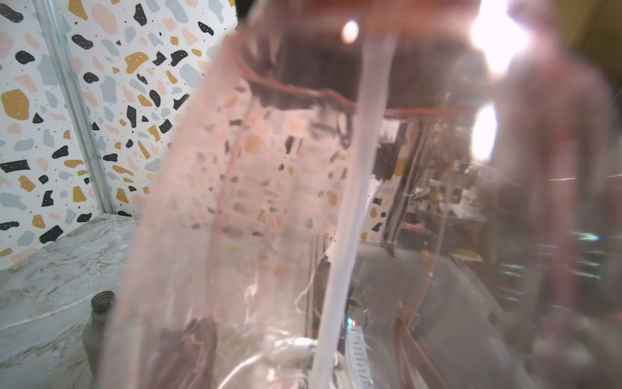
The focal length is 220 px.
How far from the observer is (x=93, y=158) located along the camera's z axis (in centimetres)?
70.9

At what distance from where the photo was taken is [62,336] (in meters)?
0.403

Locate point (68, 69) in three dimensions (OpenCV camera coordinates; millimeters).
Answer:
(-681, -358, 618)

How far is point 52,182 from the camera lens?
2.031ft

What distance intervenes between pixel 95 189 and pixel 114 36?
451 millimetres

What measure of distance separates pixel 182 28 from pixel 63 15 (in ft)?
1.004

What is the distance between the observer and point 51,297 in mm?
463

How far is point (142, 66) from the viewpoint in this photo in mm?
638

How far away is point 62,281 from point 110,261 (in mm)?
90

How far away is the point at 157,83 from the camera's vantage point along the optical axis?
657 mm

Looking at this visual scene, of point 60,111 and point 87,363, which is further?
point 60,111

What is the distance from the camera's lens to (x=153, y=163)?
2.467 feet

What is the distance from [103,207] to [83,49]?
45.4 centimetres

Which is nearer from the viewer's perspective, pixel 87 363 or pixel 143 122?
pixel 87 363

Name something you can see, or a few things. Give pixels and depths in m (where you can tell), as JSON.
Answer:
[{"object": "pink bottle", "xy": [235, 202]}, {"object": "smoky grey bottle", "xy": [101, 316], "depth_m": 0.311}, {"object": "white dip tube", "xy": [347, 202]}]

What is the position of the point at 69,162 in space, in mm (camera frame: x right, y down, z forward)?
(-720, -116, 655)

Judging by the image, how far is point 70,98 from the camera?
0.633 m

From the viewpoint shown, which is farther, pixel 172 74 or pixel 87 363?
pixel 172 74
